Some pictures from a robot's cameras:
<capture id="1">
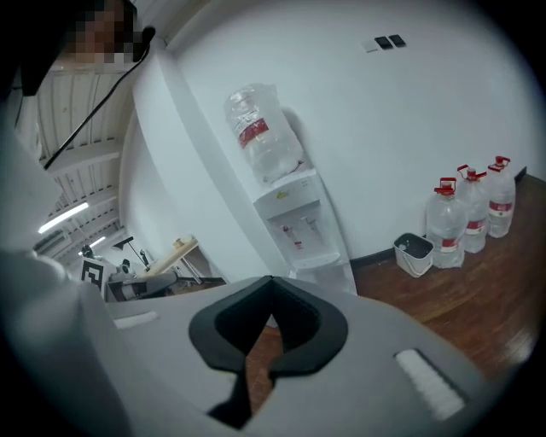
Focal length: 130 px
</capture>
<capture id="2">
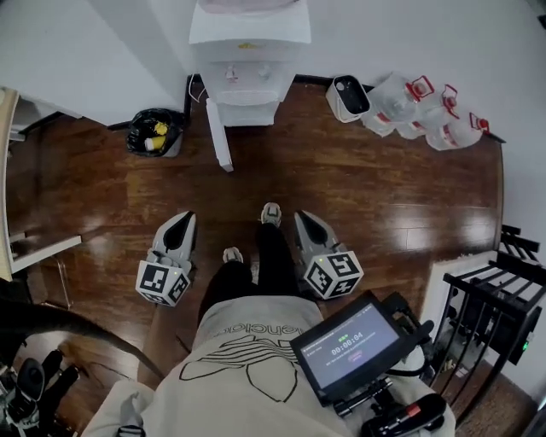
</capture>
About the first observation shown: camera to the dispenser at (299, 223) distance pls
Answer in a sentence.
The range from the camera to the dispenser at (299, 223) is 568 mm.
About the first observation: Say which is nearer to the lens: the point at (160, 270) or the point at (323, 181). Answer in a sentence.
Comparing the point at (160, 270) and the point at (323, 181), the smaller distance from the camera belongs to the point at (323, 181).
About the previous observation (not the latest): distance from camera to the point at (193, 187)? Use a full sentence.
The distance from the camera to the point at (193, 187) comes out to 768 mm.
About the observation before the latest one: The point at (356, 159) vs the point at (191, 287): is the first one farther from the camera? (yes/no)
no
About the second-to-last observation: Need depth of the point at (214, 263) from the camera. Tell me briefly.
The depth at the point at (214, 263) is 1068 mm.
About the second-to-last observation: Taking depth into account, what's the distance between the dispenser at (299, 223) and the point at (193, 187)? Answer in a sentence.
The distance of the dispenser at (299, 223) from the point at (193, 187) is about 709 mm.
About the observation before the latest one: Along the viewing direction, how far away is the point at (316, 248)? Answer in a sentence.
The z-distance from the camera to the point at (316, 248) is 601 mm.
